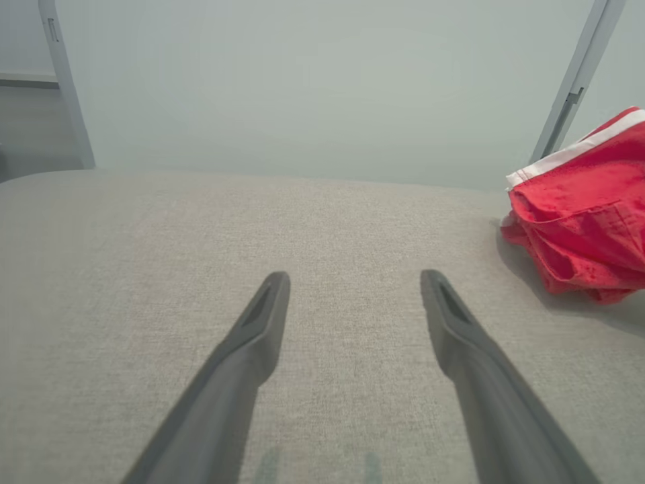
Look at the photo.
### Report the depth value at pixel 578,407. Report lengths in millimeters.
Roughly 170 millimeters from the viewpoint.

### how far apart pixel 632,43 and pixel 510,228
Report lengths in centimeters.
It comes to 68.5 centimeters.

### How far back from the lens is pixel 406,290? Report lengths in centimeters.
The depth is 24.4 centimeters.

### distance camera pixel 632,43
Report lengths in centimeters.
Roughly 59.9 centimeters from the viewpoint.

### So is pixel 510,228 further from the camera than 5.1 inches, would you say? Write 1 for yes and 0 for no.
1

